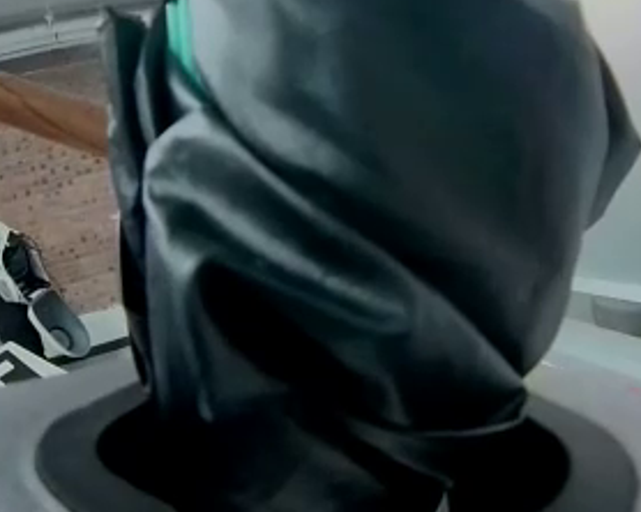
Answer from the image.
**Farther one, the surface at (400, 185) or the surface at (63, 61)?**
That would be the surface at (63, 61).

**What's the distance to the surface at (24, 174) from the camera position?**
2050 mm from the camera.

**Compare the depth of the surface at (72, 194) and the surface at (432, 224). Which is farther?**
The surface at (72, 194) is farther.

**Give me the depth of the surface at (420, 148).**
Roughly 61 mm from the viewpoint.

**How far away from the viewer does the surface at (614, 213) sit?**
Looks like 692 mm.

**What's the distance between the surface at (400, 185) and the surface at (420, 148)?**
approx 8 mm

